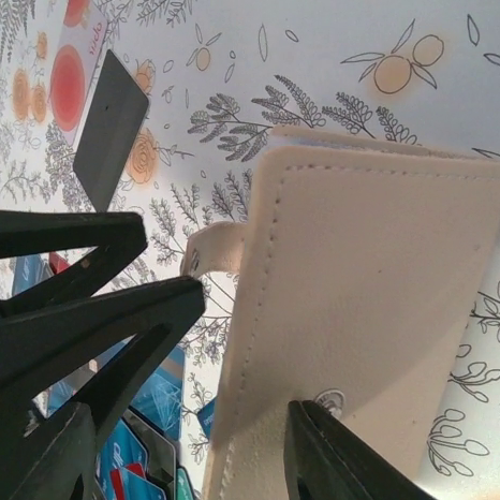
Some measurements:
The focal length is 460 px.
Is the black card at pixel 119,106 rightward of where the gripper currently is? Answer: No
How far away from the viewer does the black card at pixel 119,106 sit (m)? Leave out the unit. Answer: 0.255
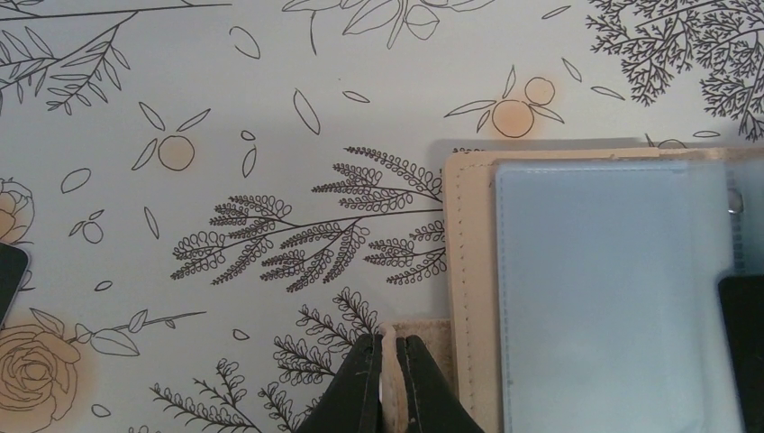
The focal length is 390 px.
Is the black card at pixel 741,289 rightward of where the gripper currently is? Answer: Yes
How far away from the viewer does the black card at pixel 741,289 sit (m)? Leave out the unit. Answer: 0.100
